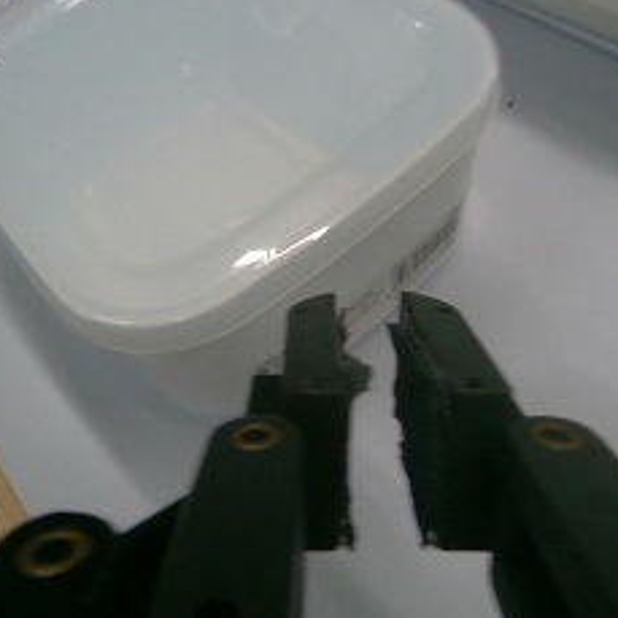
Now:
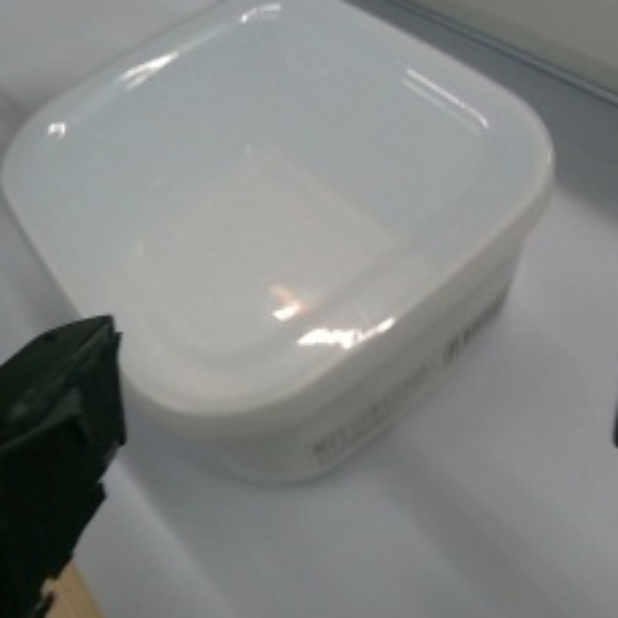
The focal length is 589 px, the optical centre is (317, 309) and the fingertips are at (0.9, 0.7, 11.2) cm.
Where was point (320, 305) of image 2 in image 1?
[251, 219]
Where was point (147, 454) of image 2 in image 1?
[89, 381]
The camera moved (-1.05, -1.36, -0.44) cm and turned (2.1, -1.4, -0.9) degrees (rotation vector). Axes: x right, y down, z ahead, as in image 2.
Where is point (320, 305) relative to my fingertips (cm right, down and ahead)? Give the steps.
In image 1: (251, 219)
Lens distortion: small
Without the rotation = (251, 219) rotated by (-2.1, 1.4, 0.9) degrees = (267, 240)
Parallax in y = 240 - 305 = -65 px
Pixels from centre = 240 - 309 = -69 px
Depth = (focal length * move down - pixels from centre * move ahead) / parallax = (589 * (-1.36) - (-69) * (-0.44)) / (-65) = (-801.04 - 30.36) / (-65) = -831.4 / (-65) = 12.8 cm
Right of the camera = (x - centre x) * depth / focal length = (320 - 317) * 12.8 / 589 = 0.1 cm
Down from the camera = (y - centre y) * depth / focal length = (305 - 309) * 12.8 / 589 = -0.1 cm
From the fingertips = (right, down, depth) - fingertips = (0.1, -0.1, 12.8) - (0.9, 0.7, 11.2) = (-0.8, -0.8, 1.6) cm
Is that point where the fingertips would close? no
